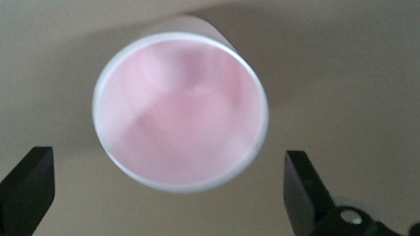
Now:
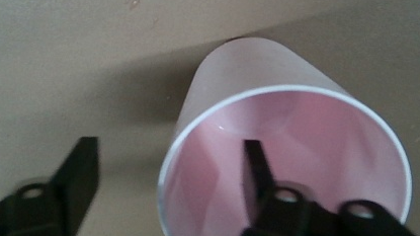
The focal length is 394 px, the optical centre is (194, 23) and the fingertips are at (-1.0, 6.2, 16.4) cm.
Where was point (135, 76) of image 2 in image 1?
[94, 44]
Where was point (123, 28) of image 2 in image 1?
[86, 6]
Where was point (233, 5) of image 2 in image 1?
out of view
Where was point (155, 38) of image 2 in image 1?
[110, 15]
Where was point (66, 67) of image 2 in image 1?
[41, 36]
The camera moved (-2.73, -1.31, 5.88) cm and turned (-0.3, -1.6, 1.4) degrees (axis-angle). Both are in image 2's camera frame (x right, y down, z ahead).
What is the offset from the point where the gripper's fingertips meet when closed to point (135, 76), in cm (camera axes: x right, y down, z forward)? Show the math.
Same point in image 1: (94, 44)
Lens distortion: small
Without the rotation = (94, 44) rotated by (0.3, 1.6, -1.4) degrees = (106, 44)
Disparity in y = 44 − 76 = -32 px
Pixels from centre = 44 − 23 = 21 px
Depth = (focal length × move down − pixels from centre × move ahead) / disparity = (394 × (-1.31) − 21 × 5.88) / (-32) = (-516.14 − 123.48) / (-32) = -639.62 / (-32) = 20.0 cm
Right of the camera = (x − centre x) × depth / focal length = (135 − 194) × 20.0 / 394 = -3.0 cm
Down from the camera = (y − centre y) × depth / focal length = (76 − 23) × 20.0 / 394 = 2.7 cm
Offset = (right, down, depth) − fingertips = (-3.0, 2.7, 20.0) − (-1.0, 6.2, 16.4) = (-2.0, -3.5, 3.6) cm
If I closed now, would that point be between the fingertips? no
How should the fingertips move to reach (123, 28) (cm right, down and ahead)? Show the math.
Same point in image 1: (86, 6)
Lens distortion: small
Without the rotation = (86, 6) rotated by (0.3, 1.6, -1.4) degrees = (97, 7)
Disparity in x = 97 − 123 = -26 px
Pixels from centre = 97 − 194 = -97 px
Depth = (focal length × move right − pixels from centre × move ahead) / disparity = (394 × (-2.73) − (-97) × 5.88) / (-26) = (-1075.62 − (-570.36)) / (-26) = -505.26 / (-26) = 19.4 cm
Right of the camera = (x − centre x) × depth / focal length = (123 − 194) × 19.4 / 394 = -3.5 cm
Down from the camera = (y − centre y) × depth / focal length = (28 − 23) × 19.4 / 394 = 0.2 cm
Offset = (right, down, depth) − fingertips = (-3.5, 0.2, 19.4) − (-1.0, 6.2, 16.4) = (-2.5, -6.0, 3.0) cm
If I closed now, would that point be between the fingertips? no
